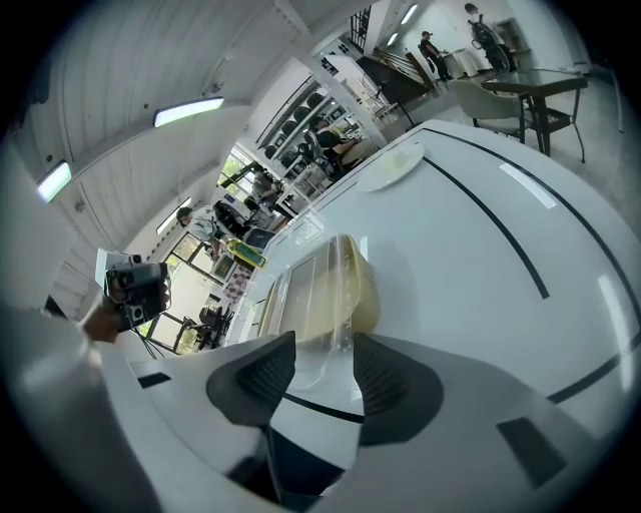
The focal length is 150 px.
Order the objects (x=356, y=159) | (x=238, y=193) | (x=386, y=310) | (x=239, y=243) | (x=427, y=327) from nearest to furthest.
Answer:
(x=427, y=327)
(x=386, y=310)
(x=239, y=243)
(x=356, y=159)
(x=238, y=193)

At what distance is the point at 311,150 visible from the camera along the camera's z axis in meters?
2.090

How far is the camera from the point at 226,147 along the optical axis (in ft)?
10.084

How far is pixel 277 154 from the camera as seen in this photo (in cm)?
294.8

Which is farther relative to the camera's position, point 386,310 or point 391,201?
point 391,201

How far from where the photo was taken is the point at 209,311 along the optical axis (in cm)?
302.3

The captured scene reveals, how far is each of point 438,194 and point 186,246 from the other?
5.803 meters

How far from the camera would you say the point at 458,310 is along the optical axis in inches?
3.74

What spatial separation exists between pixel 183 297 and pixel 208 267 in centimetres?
121.0

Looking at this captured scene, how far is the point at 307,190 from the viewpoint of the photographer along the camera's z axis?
2841mm

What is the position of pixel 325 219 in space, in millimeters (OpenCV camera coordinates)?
(6, -98, 376)

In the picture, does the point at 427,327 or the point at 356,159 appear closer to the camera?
the point at 427,327

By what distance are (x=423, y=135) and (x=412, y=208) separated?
25.1 centimetres

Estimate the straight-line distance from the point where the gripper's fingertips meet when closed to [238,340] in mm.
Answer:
400

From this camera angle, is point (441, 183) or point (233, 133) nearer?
point (441, 183)

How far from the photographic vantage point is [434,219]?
6.05 inches

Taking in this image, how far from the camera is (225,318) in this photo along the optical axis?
343.4cm

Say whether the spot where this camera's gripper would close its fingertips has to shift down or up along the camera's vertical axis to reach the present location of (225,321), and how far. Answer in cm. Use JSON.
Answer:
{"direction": "down", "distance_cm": 151.6}

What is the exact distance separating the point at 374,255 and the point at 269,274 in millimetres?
359

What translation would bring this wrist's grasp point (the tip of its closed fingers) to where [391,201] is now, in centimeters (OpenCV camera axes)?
(11.9, -14.5, 12.0)

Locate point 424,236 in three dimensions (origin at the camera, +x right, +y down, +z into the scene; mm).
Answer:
(116, -25, 154)

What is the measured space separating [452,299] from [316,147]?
249.0 centimetres

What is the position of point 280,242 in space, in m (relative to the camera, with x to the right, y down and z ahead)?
(-0.157, -0.058, 0.556)

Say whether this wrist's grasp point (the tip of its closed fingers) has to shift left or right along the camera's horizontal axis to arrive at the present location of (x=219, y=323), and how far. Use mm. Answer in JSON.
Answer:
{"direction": "left", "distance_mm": 2467}

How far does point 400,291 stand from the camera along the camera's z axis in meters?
0.144

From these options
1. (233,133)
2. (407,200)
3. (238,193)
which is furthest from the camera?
(238,193)

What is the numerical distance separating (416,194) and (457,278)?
142mm
